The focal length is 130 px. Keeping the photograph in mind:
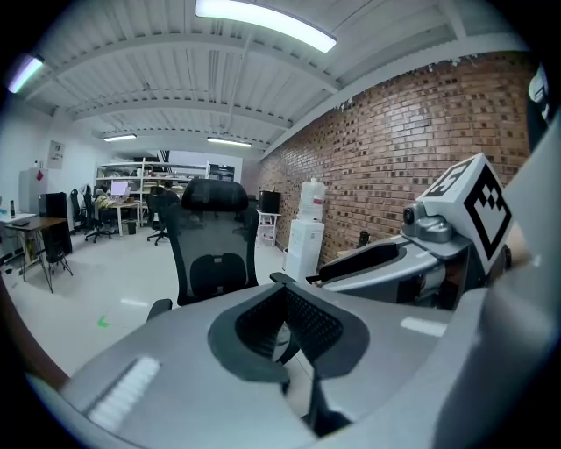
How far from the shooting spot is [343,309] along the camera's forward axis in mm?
65

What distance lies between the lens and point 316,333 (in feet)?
0.23

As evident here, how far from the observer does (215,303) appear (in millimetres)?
73

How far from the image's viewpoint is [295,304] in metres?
0.09

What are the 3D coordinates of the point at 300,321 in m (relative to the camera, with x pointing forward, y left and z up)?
(0.086, -0.013, -0.079)

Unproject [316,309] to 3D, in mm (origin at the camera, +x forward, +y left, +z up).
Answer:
(72, -21, -57)

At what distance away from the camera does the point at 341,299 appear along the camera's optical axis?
0.08 m

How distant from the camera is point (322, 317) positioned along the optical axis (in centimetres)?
6.8

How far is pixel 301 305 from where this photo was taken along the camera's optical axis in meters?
0.09

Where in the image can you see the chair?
(211, 238)

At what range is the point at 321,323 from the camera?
68 mm
